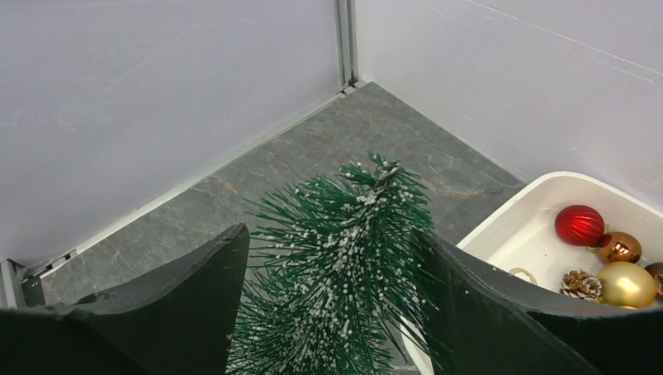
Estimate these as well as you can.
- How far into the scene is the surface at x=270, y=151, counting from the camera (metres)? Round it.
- Its depth is about 0.68 metres.
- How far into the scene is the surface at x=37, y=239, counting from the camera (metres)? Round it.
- Its depth is about 0.59 metres.
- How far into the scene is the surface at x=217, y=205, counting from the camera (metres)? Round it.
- Its depth is about 0.61 metres.
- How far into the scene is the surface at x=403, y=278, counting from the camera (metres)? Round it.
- Its depth is about 0.13 metres.
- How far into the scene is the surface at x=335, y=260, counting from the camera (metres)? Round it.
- Its depth is about 0.13 metres.
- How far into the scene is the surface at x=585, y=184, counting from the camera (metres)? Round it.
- Its depth is about 0.48 metres.
